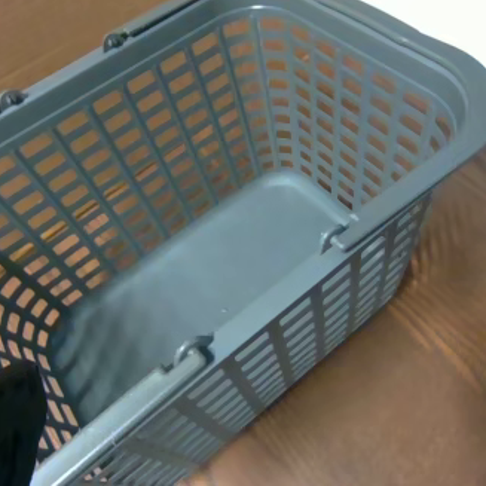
How far must you still advance to be level with the basket seen at (415, 54)?
=> Approximately 299 millimetres.
To center the gripper's aim on the basket seen at (415, 54), which vertical direction in the camera picture?
=> Up.
Relative to the gripper, how far over to the left or right is the basket seen at (415, 54)?
=> Right: 107 millimetres.
